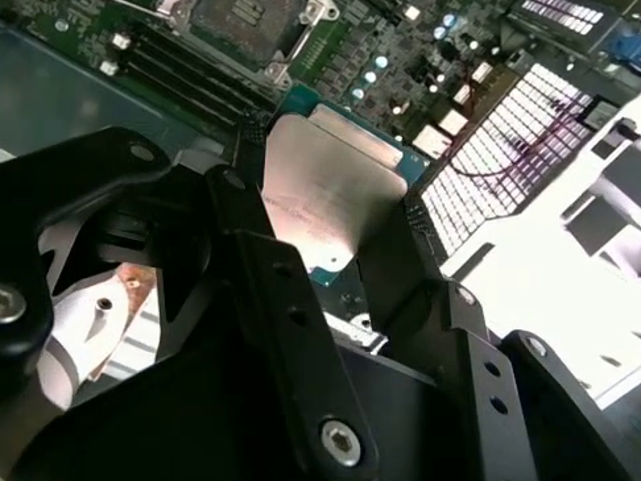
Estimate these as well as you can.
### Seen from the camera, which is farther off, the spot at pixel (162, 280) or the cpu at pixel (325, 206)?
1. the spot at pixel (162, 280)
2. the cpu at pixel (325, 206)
2

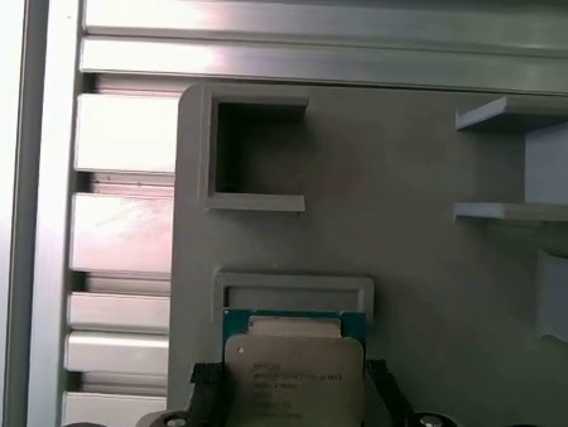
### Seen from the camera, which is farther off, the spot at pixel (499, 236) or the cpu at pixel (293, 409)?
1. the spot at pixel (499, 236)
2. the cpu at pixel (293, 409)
1

